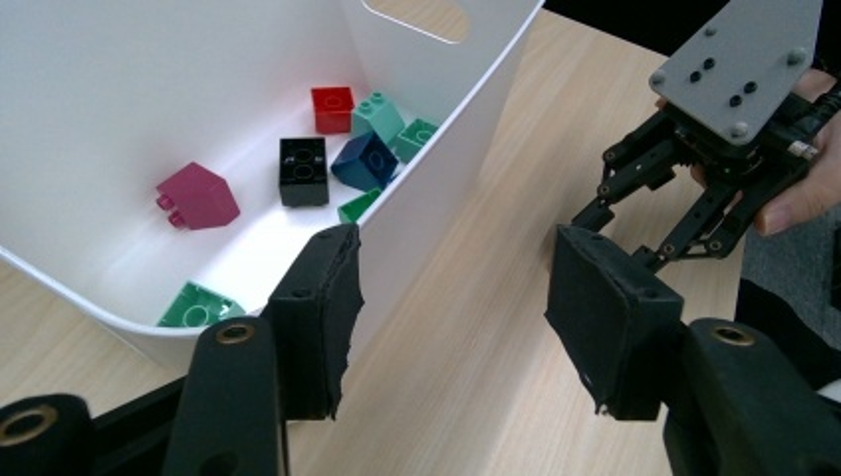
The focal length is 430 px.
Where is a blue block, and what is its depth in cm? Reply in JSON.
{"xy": [361, 161], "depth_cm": 29.8}
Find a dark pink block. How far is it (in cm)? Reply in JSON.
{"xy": [201, 195], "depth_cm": 26.2}
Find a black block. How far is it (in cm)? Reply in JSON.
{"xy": [302, 173], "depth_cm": 29.3}
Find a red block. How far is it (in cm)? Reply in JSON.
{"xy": [330, 110], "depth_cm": 33.3}
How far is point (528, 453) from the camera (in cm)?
23.1
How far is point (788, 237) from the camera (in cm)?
119.6
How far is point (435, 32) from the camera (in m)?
0.459
